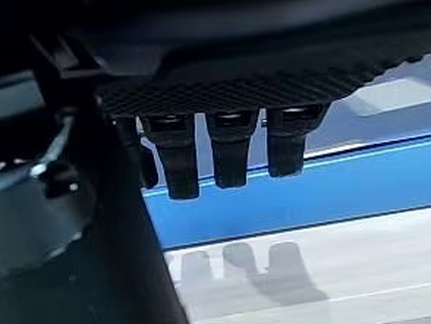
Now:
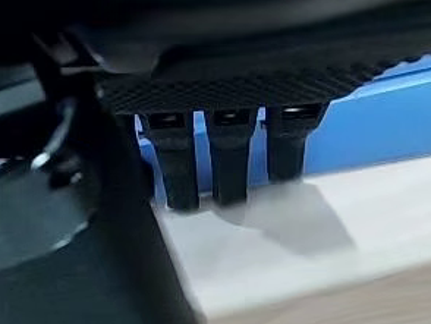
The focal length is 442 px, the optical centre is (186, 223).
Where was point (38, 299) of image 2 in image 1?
on the gripper
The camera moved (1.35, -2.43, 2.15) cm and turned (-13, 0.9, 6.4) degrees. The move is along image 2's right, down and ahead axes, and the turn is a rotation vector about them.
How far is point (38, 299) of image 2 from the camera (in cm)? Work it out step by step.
In image 1: it moves with the camera, so can't triangulate
Depth by eye ~ 6.4 cm
